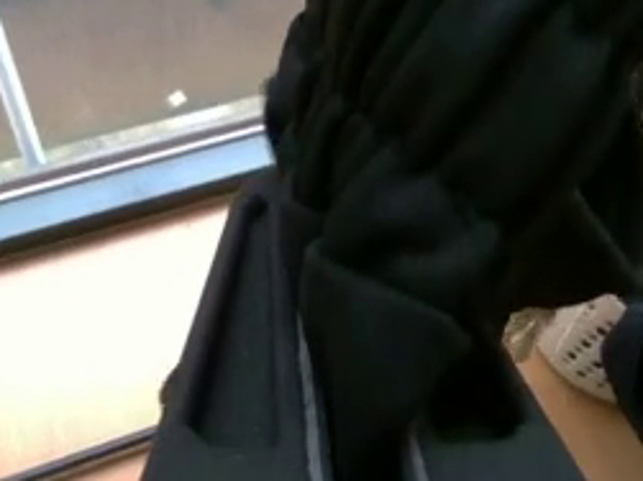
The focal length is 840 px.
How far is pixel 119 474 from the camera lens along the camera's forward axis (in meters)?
1.179

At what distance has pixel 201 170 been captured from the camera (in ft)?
4.428

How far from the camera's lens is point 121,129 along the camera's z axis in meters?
1.259

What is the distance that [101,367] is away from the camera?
124.4 centimetres

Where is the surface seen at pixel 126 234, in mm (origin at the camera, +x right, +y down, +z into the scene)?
(-317, -10, 1349)

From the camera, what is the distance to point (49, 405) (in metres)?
1.204

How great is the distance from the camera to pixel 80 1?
3.239 ft

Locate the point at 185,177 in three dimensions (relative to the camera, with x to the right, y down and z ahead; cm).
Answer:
(-21.9, -10.0, 133.7)

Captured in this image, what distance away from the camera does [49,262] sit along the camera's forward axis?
4.275 feet

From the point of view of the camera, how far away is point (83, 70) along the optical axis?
1102 mm

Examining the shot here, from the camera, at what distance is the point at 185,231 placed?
137.2 cm

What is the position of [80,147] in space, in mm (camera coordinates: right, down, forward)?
(-365, -142, 1250)
